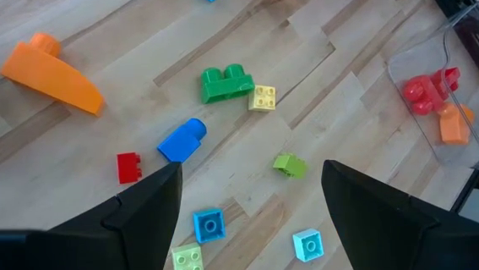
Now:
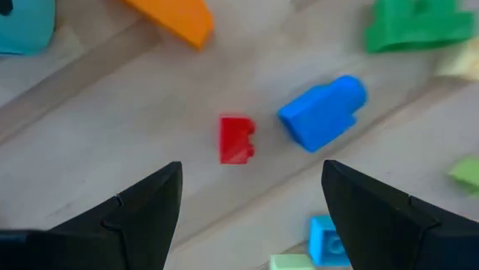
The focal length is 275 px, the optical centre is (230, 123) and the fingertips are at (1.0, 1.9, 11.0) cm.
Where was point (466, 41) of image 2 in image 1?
[254, 90]
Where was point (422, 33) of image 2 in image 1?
[226, 89]
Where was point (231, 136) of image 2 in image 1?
[124, 166]
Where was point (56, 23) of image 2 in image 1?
out of view
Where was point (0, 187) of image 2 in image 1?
out of view
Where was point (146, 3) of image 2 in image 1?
[55, 92]
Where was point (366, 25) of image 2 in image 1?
[200, 88]
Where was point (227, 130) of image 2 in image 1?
[121, 162]
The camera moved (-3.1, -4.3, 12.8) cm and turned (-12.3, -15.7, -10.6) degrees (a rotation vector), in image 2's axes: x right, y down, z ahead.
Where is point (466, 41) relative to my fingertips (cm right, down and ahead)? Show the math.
Match in image 1: (254, 90)
Lens distortion: small
Without the rotation = (254, 90) rotated by (12.3, 15.7, 10.6) degrees = (350, 36)
Shift in x = 350 - 466 = -116 px
Pixels from centre = 350 - 230 = 120 px
Depth = (focal length · move right - pixels from centre · move ahead) / shift = (275 · (-3.1) - 120 · 12.8) / (-116) = (-852.5 - 1536) / (-116) = -2388.5 / (-116) = 20.6 cm
Right of the camera ≈ 18.0 cm
Down from the camera ≈ -6.2 cm
Offset = (right, down, depth) - fingertips = (18.0, -6.2, 20.6) - (1.0, 1.9, 11.0) = (17.0, -8.1, 9.6) cm
Between the fingers? no
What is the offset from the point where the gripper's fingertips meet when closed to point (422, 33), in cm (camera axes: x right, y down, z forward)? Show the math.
Match in image 1: (226, 89)
Lens distortion: small
Without the rotation = (226, 89) rotated by (12.3, 15.7, 10.6) degrees = (318, 31)
Shift in x = 318 - 422 = -104 px
Pixels from centre = 318 - 230 = 88 px
Depth = (focal length · move right - pixels from centre · move ahead) / shift = (275 · (-3.1) - 88 · 12.8) / (-104) = (-852.5 - 1126.4) / (-104) = -1978.9 / (-104) = 19.0 cm
Right of the camera ≈ 13.5 cm
Down from the camera ≈ -6.3 cm
Offset = (right, down, depth) - fingertips = (13.5, -6.3, 19.0) - (1.0, 1.9, 11.0) = (12.5, -8.2, 8.0) cm
Between the fingers? no
